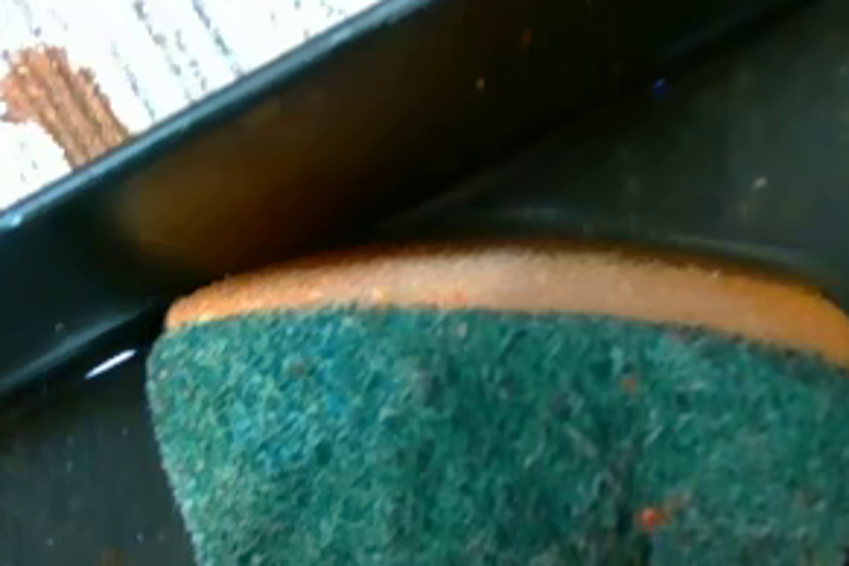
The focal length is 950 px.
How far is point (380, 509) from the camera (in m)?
0.07
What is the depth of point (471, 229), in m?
0.10
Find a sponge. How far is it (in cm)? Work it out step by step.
Position in the image: (523, 503)
Edges: (200, 562), (842, 558)
Size in pixels = sqrt((842 - 200)^2 + (562 - 558)^2) = 642 px
Actual size ≈ 5.4 cm
Distance = focal length * actual size / size in pixels = 950 * 5.4 / 642 = 8.0 cm
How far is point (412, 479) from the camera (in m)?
0.07
